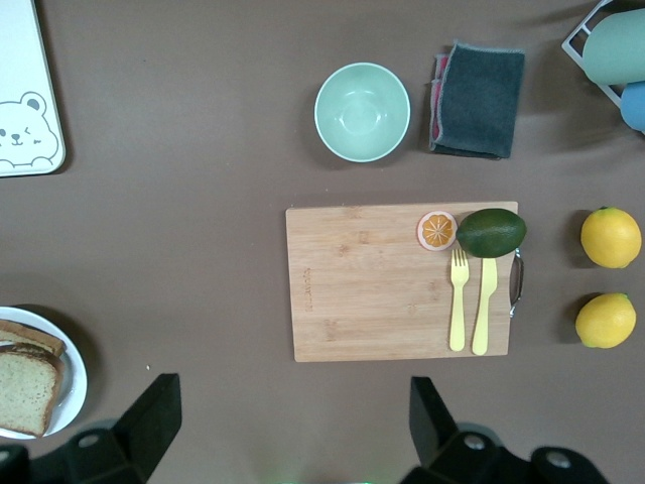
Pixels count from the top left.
Q: Give me the range from the camera to the spot at pixel [435, 17]. Roughly is fine. Reply in plain English.
A: The depth is 20 inches.
Q: distance the spot at pixel [227, 443] and the cutting board at [404, 282]
Roughly is fine. Reply in plain English.
A: It's about 16 inches.
Q: Would you say the spot at pixel [610, 65] sits under 30 inches away from the camera?
A: yep
Q: Distance from the spot at pixel [48, 439] to the spot at pixel [610, 65]? Roughly is fine. Reply in plain English.
A: My estimate is 39 inches.
Q: Depth-wise, the spot at pixel [48, 439] or the spot at pixel [292, 118]: which comes first? Reply in plain English.
A: The spot at pixel [292, 118], I think.
Q: Please verify whether the lens is less than 60 inches from the spot at pixel [227, 443].
A: yep
Q: Tell me the distance between the spot at pixel [435, 17] and the spot at pixel [404, 42]. Roughly is fine. Reply in plain English.
A: It comes to 2 inches.
Q: Check whether the distance from the camera to the cutting board at [404, 282] is below 10 inches.
A: nope
